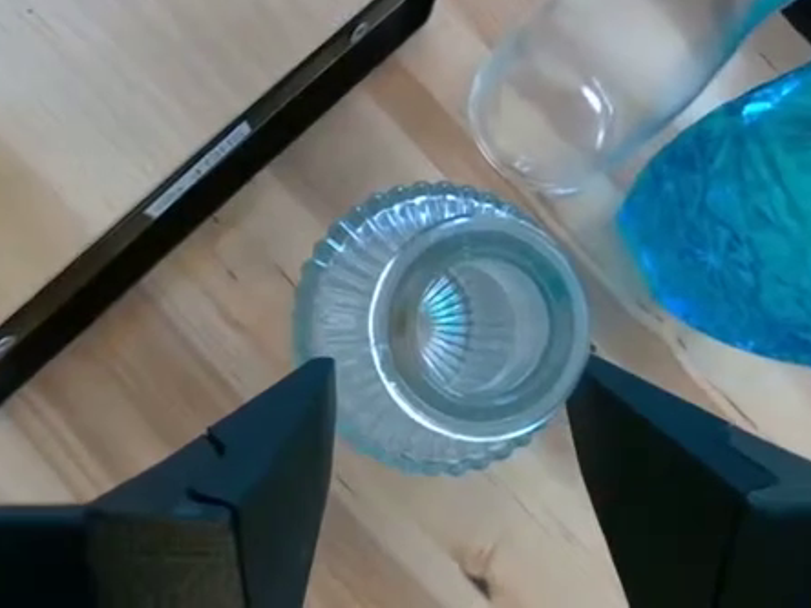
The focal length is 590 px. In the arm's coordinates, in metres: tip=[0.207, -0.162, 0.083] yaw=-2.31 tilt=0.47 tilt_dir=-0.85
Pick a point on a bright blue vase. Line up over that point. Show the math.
Bright blue vase: at (797, 225)
Spot straight below the gripper: (454, 380)
Offset right in the image ≈ 0.076 m
Offset up in the image ≈ 0.033 m
Image right, in the arm's axes = (cos(yaw), sin(yaw)) = (cos(-2.31), sin(-2.31)) = (-0.674, -0.739)
Image up, in the arm's axes = (-sin(yaw), cos(yaw)) = (0.739, -0.674)
Move = offset right × image right + offset up × image up = 0.076 × (-0.674, -0.739) + 0.033 × (0.739, -0.674) = (-0.027, -0.078) m
New position = tip + move = (0.207, -0.162) + (-0.027, -0.078) = (0.180, -0.240) m
Distance to move = √((-0.027)² + (-0.078)²) = 0.083 m
Lined up already (within 0.02 m)? 0.083 ≥ 0.02, so no
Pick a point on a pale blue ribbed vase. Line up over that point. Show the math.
Pale blue ribbed vase: at (442, 324)
Spot straight below the gripper: (454, 380)
Offset right in the image ≈ -0.002 m
Offset up in the image ≈ 0.010 m
Image right, in the arm's axes = (cos(yaw), sin(yaw)) = (cos(-2.31), sin(-2.31)) = (-0.674, -0.739)
Image up, in the arm's axes = (-sin(yaw), cos(yaw)) = (0.739, -0.674)
Move = offset right × image right + offset up × image up = -0.002 × (-0.674, -0.739) + 0.010 × (0.739, -0.674) = (0.009, -0.005) m
New position = tip + move = (0.207, -0.162) + (0.009, -0.005) = (0.216, -0.167) m
Distance to move = √(0.009² + (-0.005)²) = 0.010 m
Lined up already (within 0.02 m)? 0.010 < 0.02, so yes
